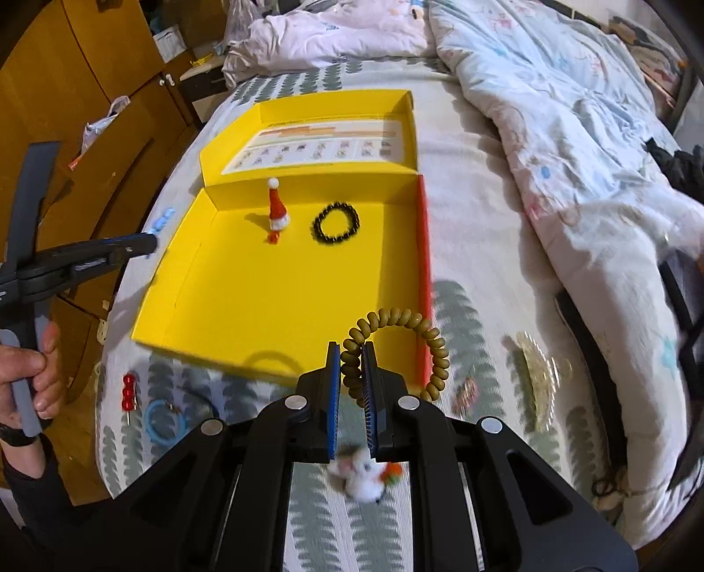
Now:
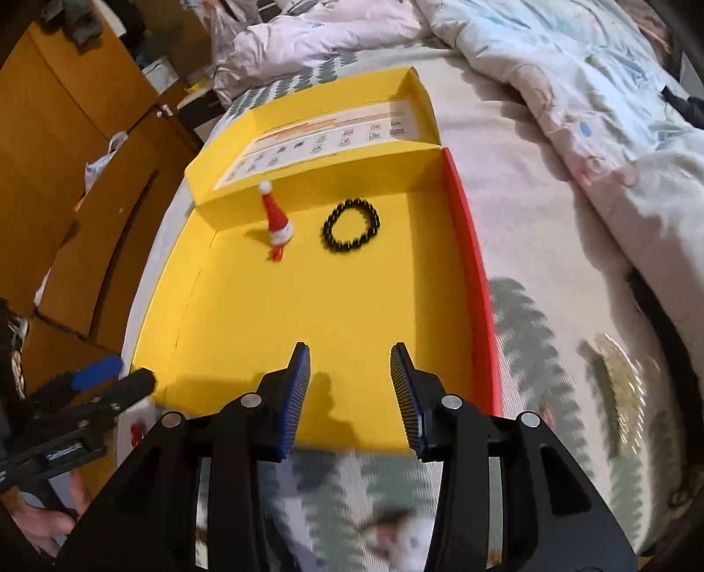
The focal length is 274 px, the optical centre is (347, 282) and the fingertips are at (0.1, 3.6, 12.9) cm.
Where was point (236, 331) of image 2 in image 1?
[232, 299]
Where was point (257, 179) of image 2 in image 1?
[263, 173]
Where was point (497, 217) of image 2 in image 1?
[454, 233]
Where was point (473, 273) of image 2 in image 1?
[424, 276]
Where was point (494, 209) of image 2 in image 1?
[452, 227]
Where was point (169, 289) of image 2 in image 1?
[173, 259]
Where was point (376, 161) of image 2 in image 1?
[364, 176]
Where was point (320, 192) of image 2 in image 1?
[315, 192]
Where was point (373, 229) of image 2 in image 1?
[354, 229]
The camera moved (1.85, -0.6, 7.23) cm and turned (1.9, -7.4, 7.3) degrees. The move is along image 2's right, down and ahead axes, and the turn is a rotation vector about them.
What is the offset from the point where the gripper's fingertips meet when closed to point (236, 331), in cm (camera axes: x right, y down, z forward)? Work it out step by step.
Match in image 1: (232, 299)
Lens distortion: small
Without the rotation = (232, 299) rotated by (-1.9, 7.4, -7.3) degrees = (275, 319)
Parallax in x = 275 - 236 = 39 px
Pixels from centre = 275 - 347 = -72 px
Depth = (focal length * move right - pixels from centre * move ahead) / parallax = (274 * 1.85 - (-72) * 7.23) / 39 = (506.9 - (-520.56)) / 39 = 1027.46 / 39 = 26.3 cm
Right of the camera ~ -11.5 cm
Down from the camera ~ 5.1 cm
Offset = (right, down, depth) - fingertips = (-11.5, 5.1, 26.3) - (0.1, 3.6, 12.9) = (-11.6, 1.5, 13.4) cm
Between the fingers? no
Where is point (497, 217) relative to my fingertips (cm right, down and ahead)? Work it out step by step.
Match in image 1: (454, 233)
Lens distortion: too large to triangulate
Estimated depth ~ 23.6 cm
Right of the camera ~ 14.9 cm
Down from the camera ~ -6.5 cm
Offset = (right, down, depth) - fingertips = (14.9, -6.5, 23.6) - (0.1, 3.6, 12.9) = (14.8, -10.1, 10.7) cm
Between the fingers? no
